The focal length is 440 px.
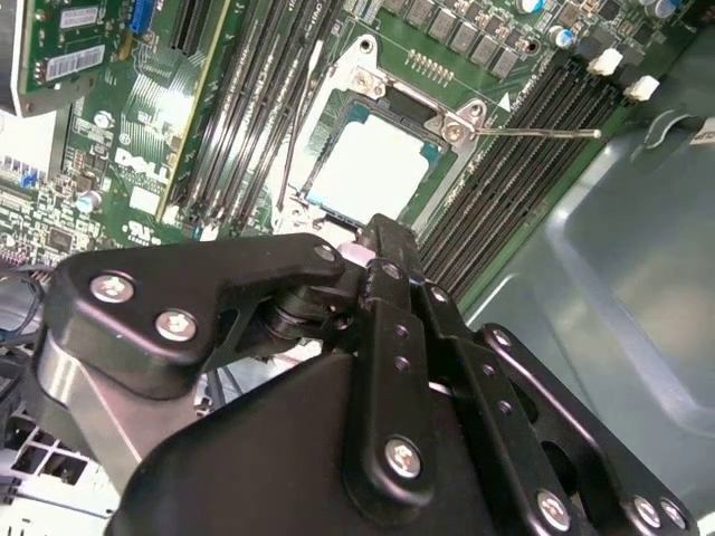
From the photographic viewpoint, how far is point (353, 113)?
0.20 m

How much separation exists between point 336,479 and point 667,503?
0.229ft

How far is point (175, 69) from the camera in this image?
192 millimetres

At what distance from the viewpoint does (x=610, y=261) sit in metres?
0.18

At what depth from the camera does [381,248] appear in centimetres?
14.1

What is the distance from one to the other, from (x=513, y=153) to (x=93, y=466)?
0.28m

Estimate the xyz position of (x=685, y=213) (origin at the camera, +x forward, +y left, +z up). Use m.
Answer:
(0.161, -0.122, 0.019)

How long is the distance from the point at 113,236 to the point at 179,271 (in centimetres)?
18.9

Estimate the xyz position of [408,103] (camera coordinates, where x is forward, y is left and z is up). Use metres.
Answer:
(0.197, -0.023, 0.073)

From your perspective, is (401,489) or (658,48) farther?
(658,48)

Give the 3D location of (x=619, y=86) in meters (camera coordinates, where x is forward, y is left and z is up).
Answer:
(0.182, -0.109, 0.074)

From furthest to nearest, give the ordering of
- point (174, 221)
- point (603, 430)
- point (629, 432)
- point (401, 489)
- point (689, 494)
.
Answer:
point (174, 221)
point (629, 432)
point (689, 494)
point (603, 430)
point (401, 489)

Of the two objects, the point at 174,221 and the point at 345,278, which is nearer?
the point at 345,278

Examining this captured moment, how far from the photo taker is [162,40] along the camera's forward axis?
18.6 centimetres

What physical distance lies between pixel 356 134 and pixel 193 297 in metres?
0.14

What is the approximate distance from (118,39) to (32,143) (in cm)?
7.3

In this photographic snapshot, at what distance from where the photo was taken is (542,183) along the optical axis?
215mm

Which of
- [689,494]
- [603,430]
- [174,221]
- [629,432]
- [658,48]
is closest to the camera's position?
[603,430]

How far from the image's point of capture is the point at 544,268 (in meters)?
0.22

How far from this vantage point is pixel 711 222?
0.15m

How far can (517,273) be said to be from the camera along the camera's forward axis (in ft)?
0.77

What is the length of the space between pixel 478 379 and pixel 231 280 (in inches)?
2.09

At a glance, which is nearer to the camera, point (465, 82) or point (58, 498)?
point (465, 82)
